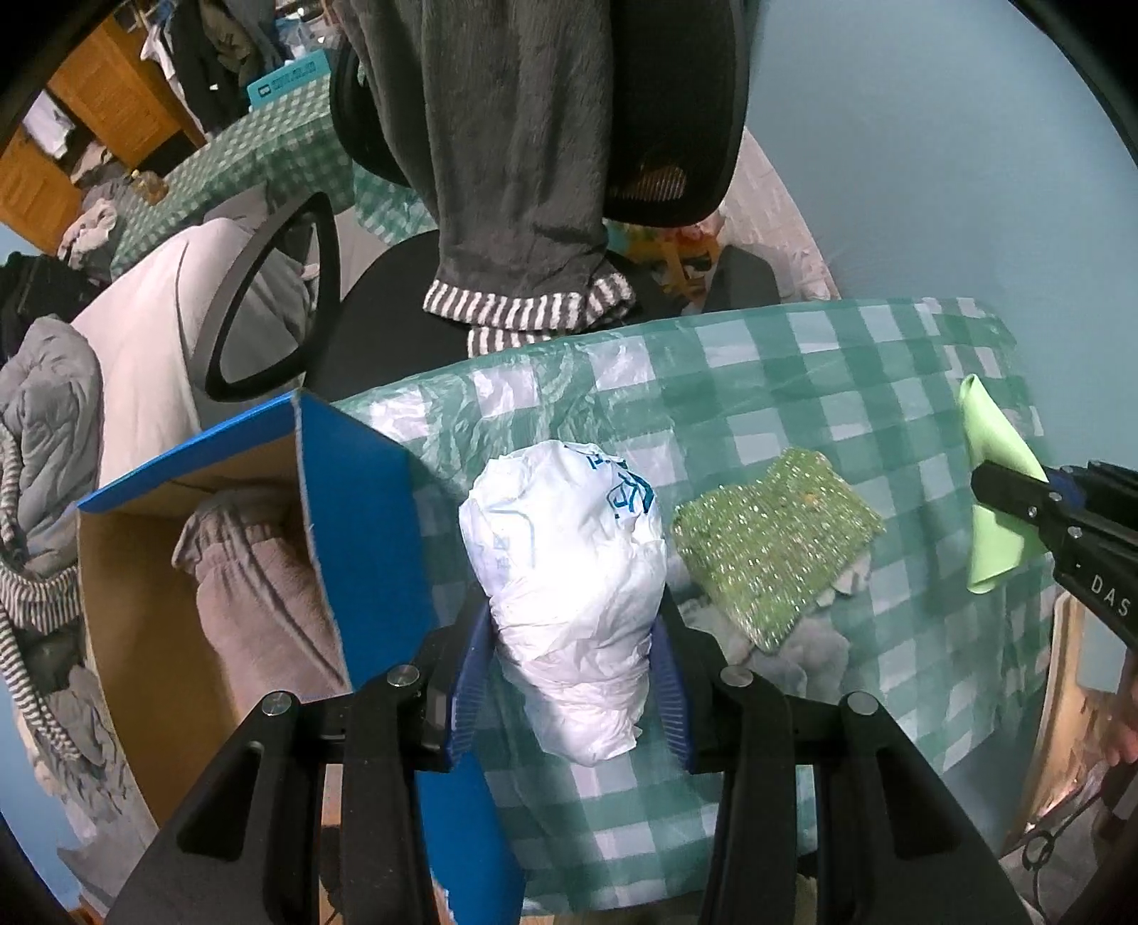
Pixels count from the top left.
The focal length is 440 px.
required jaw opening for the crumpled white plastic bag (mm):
43
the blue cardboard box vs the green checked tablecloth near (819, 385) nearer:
blue cardboard box
